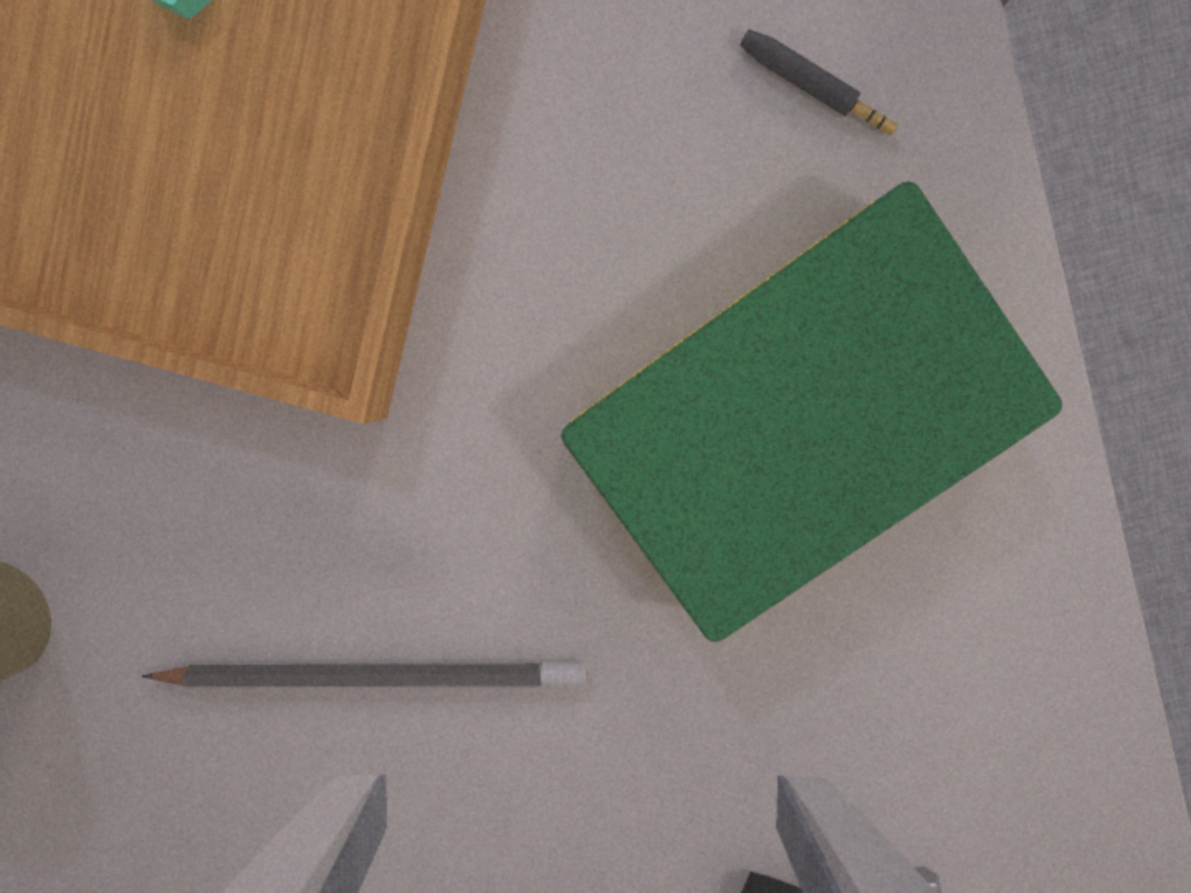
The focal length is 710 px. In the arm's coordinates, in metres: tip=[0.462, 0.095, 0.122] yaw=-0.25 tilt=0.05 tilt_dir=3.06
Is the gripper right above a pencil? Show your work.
Pencil: pixel (376, 675)
Spot straight below the gripper: (602, 593)
Gap right in the picture ≈ -0.070 m
Gap up in the picture ≈ -0.026 m
Picture right, in the arm's axes = (cos(yaw), sin(yaw)) = (cos(-0.25), sin(-0.25)) = (0.969, -0.247)
Picture up, in the arm's axes = (-sin(yaw), cos(yaw)) = (0.247, 0.969)
Move = gap right × picture right + gap up × picture up = -0.070 × (0.969, -0.247) + (-0.026) × (0.247, 0.969) = (-0.074, -0.008) m
New position = tip + move = (0.462, 0.095) + (-0.074, -0.008) = (0.388, 0.087) m
Length of the move = √((-0.074)² + (-0.008)²) = 0.074 m
Lined up (within 0.02 m)? 0.074 ≥ 0.02, so no
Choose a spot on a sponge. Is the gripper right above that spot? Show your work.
Sponge: pixel (813, 414)
Spot straight below the gripper: (602, 593)
Gap right in the picture ≈ 0.055 m
Gap up in the picture ≈ 0.057 m
Picture right, in the arm's axes = (cos(yaw), sin(yaw)) = (cos(-0.25), sin(-0.25)) = (0.969, -0.247)
Picture up, in the arm's axes = (-sin(yaw), cos(yaw)) = (0.247, 0.969)
Move = gap right × picture right + gap up × picture up = 0.055 × (0.969, -0.247) + 0.057 × (0.247, 0.969) = (0.067, 0.042) m
New position = tip + move = (0.462, 0.095) + (0.067, 0.042) = (0.529, 0.137) m
Length of the move = √(0.067² + 0.042²) = 0.079 m
Lined up (within 0.02 m)? 0.079 ≥ 0.02, so no
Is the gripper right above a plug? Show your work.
Plug: pixel (813, 78)
Spot straight below the gripper: (602, 593)
Gap right in the picture ≈ 0.058 m
Gap up in the picture ≈ 0.150 m
Picture right, in the arm's axes = (cos(yaw), sin(yaw)) = (cos(-0.25), sin(-0.25)) = (0.969, -0.247)
Picture up, in the arm's axes = (-sin(yaw), cos(yaw)) = (0.247, 0.969)
Move = gap right × picture right + gap up × picture up = 0.058 × (0.969, -0.247) + 0.150 × (0.247, 0.969) = (0.093, 0.131) m
New position = tip + move = (0.462, 0.095) + (0.093, 0.131) = (0.555, 0.226) m
Length of the move = √(0.093² + 0.131²) = 0.161 m
Lined up (within 0.02 m)? 0.161 ≥ 0.02, so no
